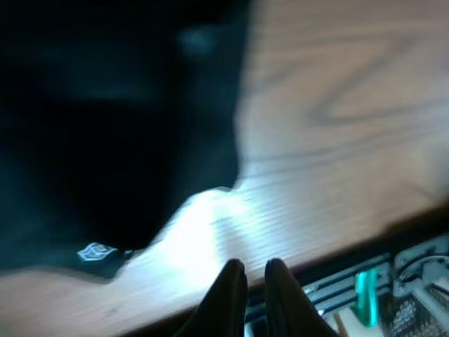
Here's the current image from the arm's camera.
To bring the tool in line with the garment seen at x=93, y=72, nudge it left.
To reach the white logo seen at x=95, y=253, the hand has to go left.
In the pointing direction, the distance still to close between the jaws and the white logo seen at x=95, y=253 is 0.108 m.
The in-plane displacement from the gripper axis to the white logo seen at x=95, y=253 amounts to 0.119 m to the left and 0.090 m down.
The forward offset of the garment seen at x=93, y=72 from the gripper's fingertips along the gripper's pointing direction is 0.129 m.
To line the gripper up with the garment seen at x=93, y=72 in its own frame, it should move 0.101 m to the left and 0.038 m up.
